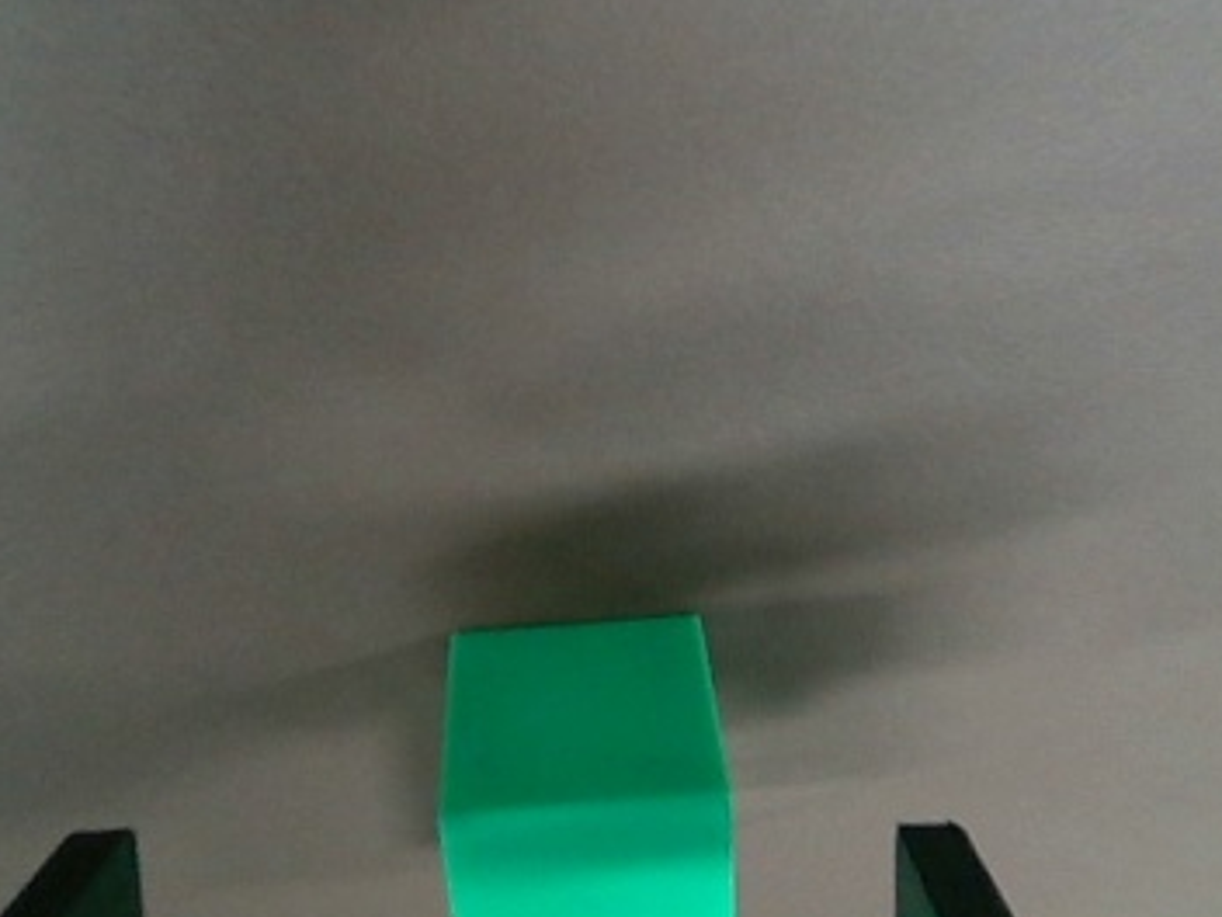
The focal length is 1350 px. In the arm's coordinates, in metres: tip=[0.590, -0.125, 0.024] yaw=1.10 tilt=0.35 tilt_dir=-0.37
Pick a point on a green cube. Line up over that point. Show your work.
Green cube: pixel (591, 821)
Spot straight below the gripper: (520, 852)
Gap right in the image ≈ 0.010 m
Gap up in the image ≈ 0.007 m
Image right, in the arm's axes = (cos(yaw), sin(yaw)) = (cos(1.10), sin(1.10)) = (0.454, 0.891)
Image up, in the arm's axes = (-sin(yaw), cos(yaw)) = (-0.891, 0.454)
Move = gap right × image right + gap up × image up = 0.010 × (0.454, 0.891) + 0.007 × (-0.891, 0.454) = (-0.002, 0.012) m
Target = tip + move = (0.590, -0.125) + (-0.002, 0.012) = (0.588, -0.113) m
Length of the move = √((-0.002)² + 0.012²) = 0.012 m
Lined up already (within 0.02 m)? 0.012 < 0.02, so yes
